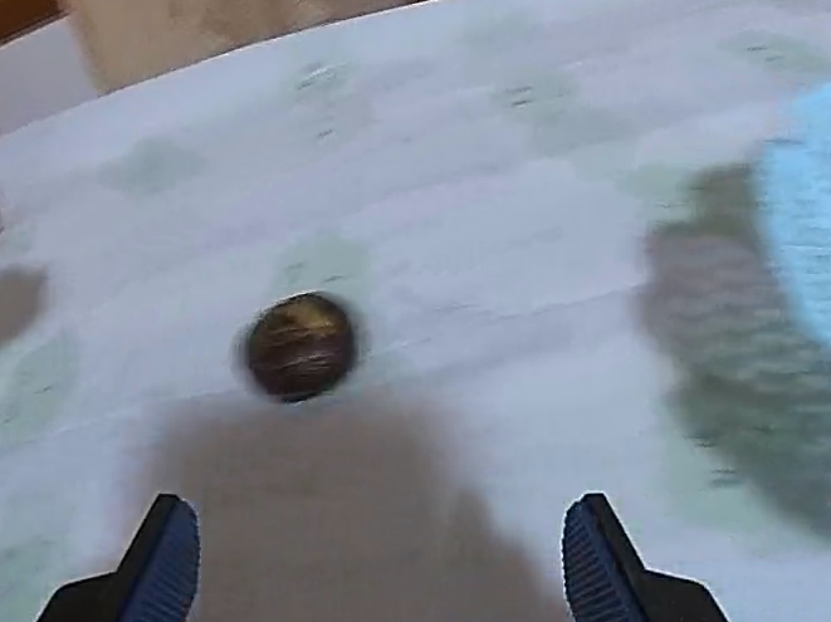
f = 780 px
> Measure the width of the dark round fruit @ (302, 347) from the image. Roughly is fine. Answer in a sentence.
I'd say 4cm.
